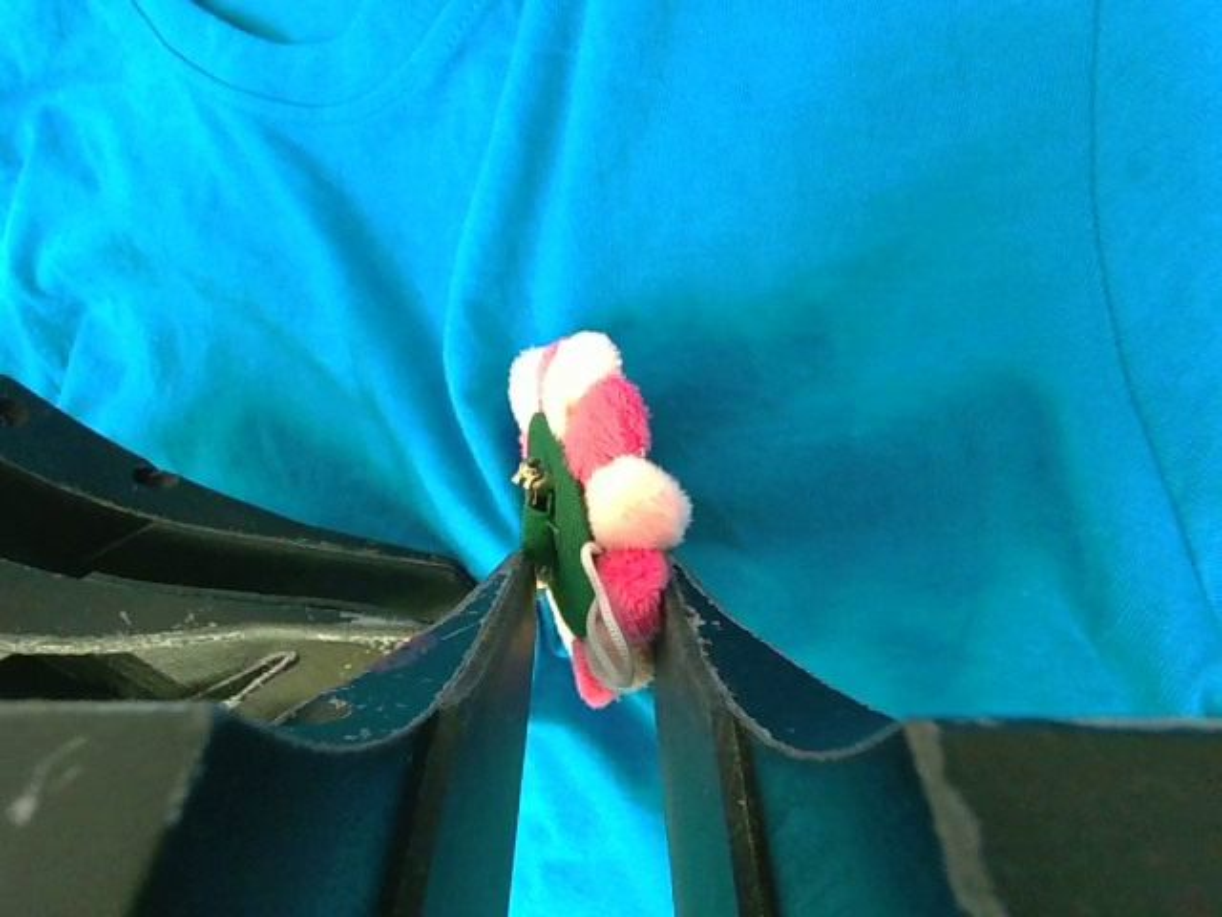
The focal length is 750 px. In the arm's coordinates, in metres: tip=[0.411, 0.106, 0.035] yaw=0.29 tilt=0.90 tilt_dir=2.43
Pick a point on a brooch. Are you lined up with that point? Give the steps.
Brooch: pixel (592, 507)
Spot straight below the gripper: (592, 566)
Error right in the picture ≈ 0.016 m
Error up in the picture ≈ 0.017 m
Picture right, in the arm's axes = (cos(yaw), sin(yaw)) = (cos(0.29), sin(0.29)) = (0.958, 0.286)
Picture up, in the arm's axes = (-sin(yaw), cos(yaw)) = (-0.286, 0.958)
Move = error right × picture right + error up × picture up = 0.016 × (0.958, 0.286) + 0.017 × (-0.286, 0.958) = (0.010, 0.021) m
Goal = tip + move = (0.411, 0.106) + (0.010, 0.021) = (0.421, 0.127) m
Distance to move = √(0.010² + 0.021²) = 0.023 m
Lined up (within 0.02 m)? 0.023 ≥ 0.02, so no
